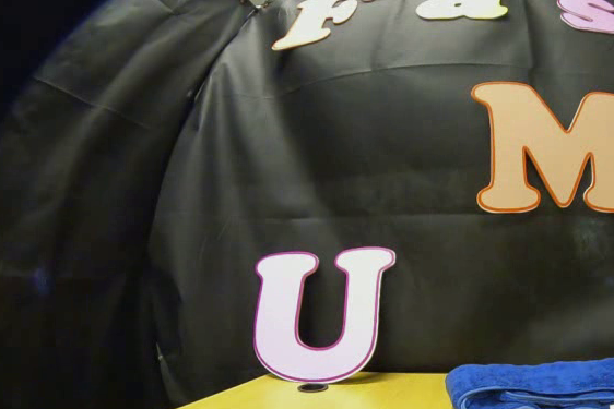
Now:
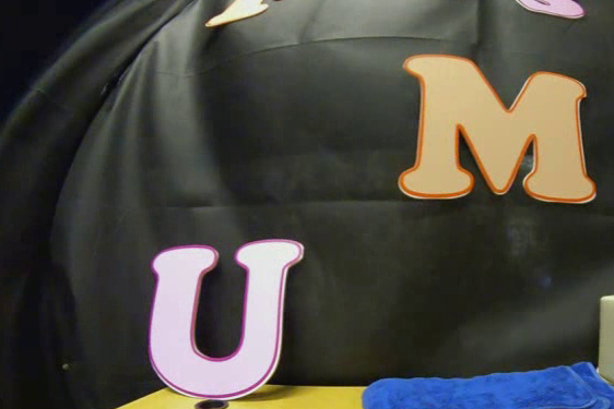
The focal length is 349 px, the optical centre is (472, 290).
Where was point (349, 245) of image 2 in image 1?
[434, 252]
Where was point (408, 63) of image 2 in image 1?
[474, 91]
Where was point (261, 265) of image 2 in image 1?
[358, 269]
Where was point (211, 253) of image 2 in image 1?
[312, 259]
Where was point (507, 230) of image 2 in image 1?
[571, 238]
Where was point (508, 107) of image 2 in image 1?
[566, 128]
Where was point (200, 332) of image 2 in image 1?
[303, 326]
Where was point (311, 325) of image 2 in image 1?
[402, 320]
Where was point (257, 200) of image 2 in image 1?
[351, 212]
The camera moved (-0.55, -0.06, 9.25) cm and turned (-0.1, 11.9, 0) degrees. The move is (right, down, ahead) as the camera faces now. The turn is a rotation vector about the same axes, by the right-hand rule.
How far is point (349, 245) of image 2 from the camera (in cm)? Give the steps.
In image 1: (434, 252)
Lens distortion: too large to triangulate
Depth by eye ≈ 52.8 cm
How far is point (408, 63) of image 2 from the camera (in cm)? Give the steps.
In image 1: (474, 91)
Lens distortion: too large to triangulate
Depth by eye ≈ 49.8 cm
